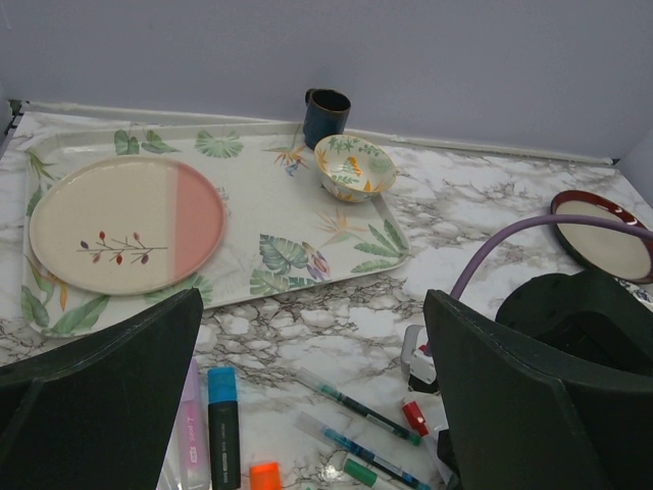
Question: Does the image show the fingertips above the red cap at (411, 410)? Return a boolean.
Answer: True.

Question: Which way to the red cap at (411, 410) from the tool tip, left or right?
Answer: Right.

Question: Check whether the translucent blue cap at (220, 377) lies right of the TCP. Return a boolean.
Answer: False

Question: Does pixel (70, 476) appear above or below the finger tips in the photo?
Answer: Below.

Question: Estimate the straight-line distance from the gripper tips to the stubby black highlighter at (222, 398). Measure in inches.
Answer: 10.6 inches.

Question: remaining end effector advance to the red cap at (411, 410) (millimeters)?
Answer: 56 millimeters.

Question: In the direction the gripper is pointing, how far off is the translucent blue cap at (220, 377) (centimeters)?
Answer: 7.1 centimeters.

